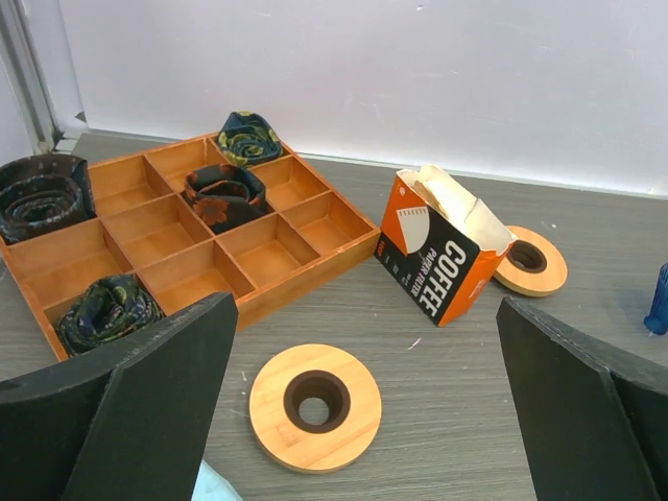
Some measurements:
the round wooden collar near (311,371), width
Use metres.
around 0.118 metres

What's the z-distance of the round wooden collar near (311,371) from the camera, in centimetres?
around 42.7 centimetres

